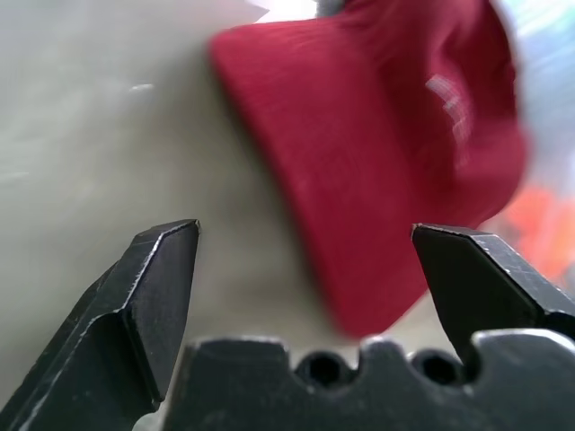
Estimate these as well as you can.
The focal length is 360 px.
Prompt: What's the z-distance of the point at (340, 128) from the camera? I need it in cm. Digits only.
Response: 14.2

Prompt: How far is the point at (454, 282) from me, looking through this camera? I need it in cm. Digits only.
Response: 8.1

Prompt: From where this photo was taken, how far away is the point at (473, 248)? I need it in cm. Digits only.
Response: 7.4

